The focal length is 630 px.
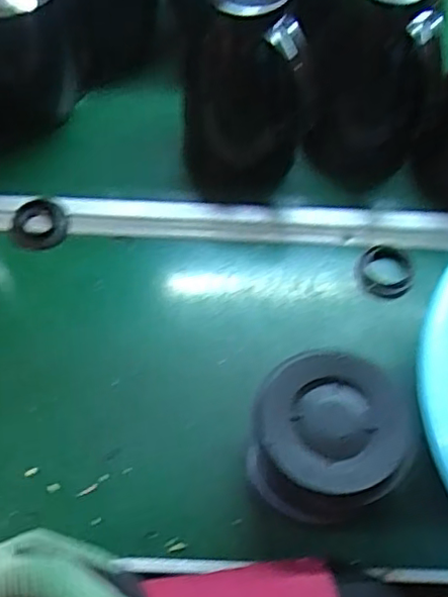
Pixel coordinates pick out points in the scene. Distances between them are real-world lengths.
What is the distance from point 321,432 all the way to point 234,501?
0.135 meters

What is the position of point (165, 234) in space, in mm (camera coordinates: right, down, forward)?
(-63, -69, 689)

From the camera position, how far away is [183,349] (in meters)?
0.629

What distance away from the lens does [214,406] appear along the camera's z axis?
0.600 m

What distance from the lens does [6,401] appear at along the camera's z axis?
60.1 cm

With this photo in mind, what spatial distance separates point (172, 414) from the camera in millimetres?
597

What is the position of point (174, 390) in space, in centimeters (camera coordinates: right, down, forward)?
(-4.8, 8.9, 60.7)

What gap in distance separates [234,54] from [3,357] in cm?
36.9

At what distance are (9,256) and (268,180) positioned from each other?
0.944 ft

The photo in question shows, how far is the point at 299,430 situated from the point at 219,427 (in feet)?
0.433

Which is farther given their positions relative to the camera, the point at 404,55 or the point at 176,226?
the point at 176,226

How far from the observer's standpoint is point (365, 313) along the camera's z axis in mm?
646

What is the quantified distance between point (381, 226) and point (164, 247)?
0.781 ft

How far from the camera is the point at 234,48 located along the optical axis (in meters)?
0.613

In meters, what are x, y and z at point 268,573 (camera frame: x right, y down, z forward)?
(0.034, 0.211, 0.476)

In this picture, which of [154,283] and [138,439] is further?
[154,283]

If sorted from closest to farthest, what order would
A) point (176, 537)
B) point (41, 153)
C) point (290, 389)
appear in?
point (290, 389) < point (176, 537) < point (41, 153)

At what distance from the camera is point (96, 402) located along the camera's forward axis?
23.69 inches

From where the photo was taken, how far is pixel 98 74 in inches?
34.36

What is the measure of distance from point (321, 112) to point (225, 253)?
0.567 ft

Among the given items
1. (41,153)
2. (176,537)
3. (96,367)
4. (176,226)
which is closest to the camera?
(176,537)

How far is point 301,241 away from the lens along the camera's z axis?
696mm

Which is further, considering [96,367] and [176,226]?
[176,226]
